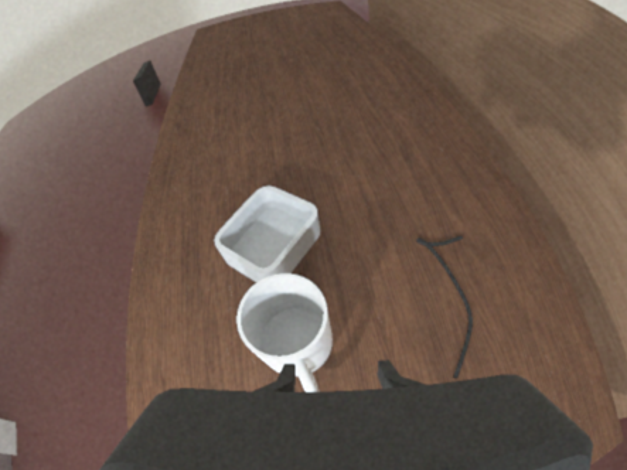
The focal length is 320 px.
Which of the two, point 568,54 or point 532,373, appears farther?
point 568,54

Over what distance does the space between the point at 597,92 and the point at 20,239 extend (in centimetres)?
271.9

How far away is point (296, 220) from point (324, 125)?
0.743ft

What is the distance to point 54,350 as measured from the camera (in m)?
1.058

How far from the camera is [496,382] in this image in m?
0.078

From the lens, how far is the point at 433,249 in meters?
0.390

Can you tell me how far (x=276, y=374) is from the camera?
0.327 metres

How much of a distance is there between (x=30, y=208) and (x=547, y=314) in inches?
109.18

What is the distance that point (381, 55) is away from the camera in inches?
29.04

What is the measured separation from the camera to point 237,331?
36.1cm

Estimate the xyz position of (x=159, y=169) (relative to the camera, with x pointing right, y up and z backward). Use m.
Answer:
(-0.297, 0.133, -0.561)

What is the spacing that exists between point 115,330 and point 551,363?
4.544 ft

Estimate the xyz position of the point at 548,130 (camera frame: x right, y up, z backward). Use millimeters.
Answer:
(432, 208, -462)

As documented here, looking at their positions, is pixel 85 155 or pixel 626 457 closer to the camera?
pixel 626 457

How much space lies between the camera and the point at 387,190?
0.462 meters

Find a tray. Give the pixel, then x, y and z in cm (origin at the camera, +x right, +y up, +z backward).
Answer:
[269,234], at (-6.0, 0.1, -43.4)

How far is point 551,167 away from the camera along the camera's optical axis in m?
0.479

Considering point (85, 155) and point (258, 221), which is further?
point (85, 155)

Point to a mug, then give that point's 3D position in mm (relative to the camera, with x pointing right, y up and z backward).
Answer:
(286,324), at (-31, -103, -356)
